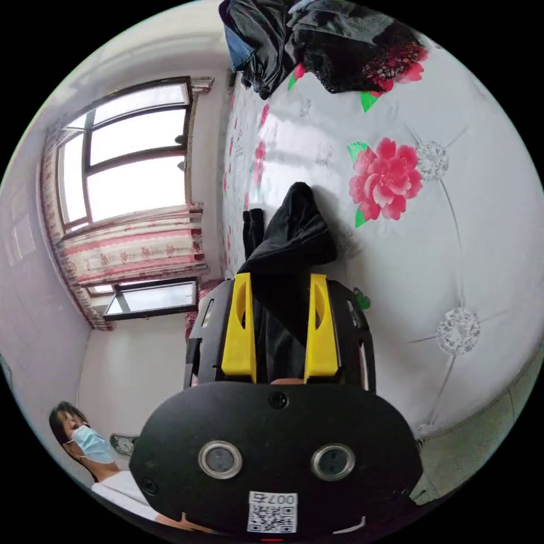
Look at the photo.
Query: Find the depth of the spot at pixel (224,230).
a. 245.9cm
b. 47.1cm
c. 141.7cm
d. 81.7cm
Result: c. 141.7cm
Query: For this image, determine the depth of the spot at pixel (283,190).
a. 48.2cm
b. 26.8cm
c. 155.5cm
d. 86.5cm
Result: b. 26.8cm
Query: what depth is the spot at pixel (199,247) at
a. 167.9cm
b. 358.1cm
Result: a. 167.9cm
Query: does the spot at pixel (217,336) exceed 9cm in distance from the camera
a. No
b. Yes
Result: a. No
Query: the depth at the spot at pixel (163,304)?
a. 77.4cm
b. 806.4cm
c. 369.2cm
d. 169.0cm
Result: d. 169.0cm
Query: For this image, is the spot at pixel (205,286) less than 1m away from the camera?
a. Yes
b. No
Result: b. No
